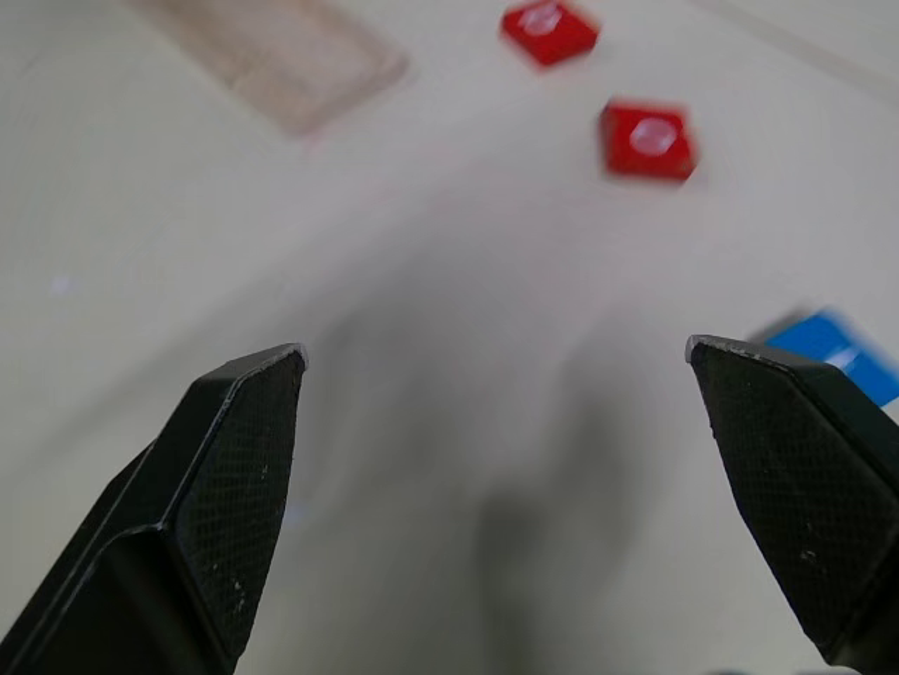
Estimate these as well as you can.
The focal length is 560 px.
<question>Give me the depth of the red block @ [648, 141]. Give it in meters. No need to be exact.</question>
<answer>0.21 m</answer>
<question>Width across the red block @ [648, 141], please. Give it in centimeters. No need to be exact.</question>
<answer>3 cm</answer>
